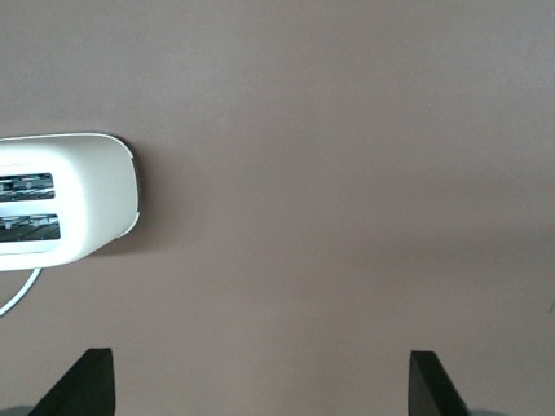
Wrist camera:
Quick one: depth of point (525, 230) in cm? 63.9 cm.
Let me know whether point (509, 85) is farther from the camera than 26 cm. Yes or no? Yes.
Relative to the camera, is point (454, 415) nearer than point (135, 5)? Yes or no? Yes.
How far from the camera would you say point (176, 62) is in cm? 62.7 cm.
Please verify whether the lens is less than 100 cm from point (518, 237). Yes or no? Yes.
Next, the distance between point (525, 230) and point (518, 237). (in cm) 1.3 cm.
